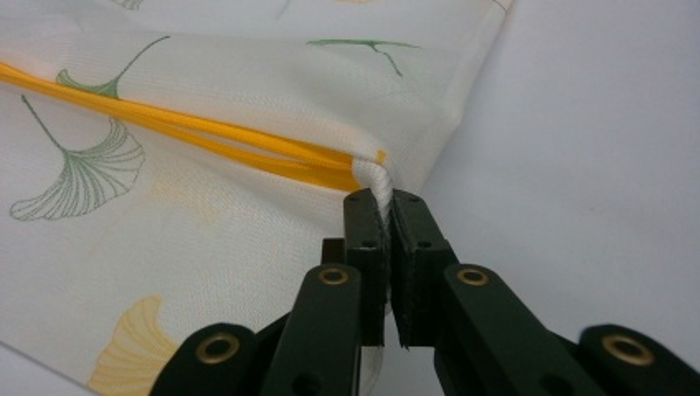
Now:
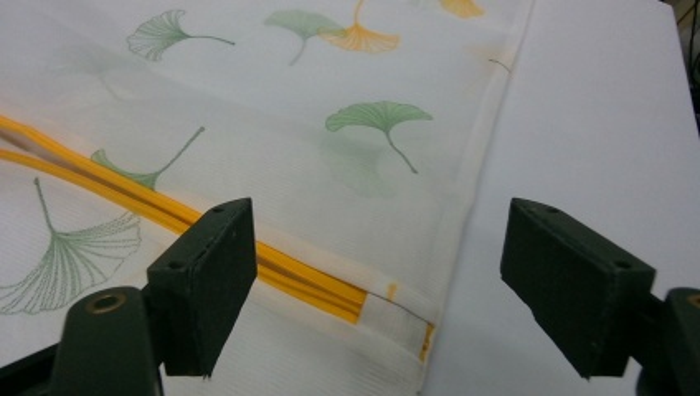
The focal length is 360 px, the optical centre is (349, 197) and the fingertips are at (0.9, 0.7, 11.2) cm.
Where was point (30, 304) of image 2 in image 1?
[50, 212]
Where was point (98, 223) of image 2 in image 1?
[102, 139]
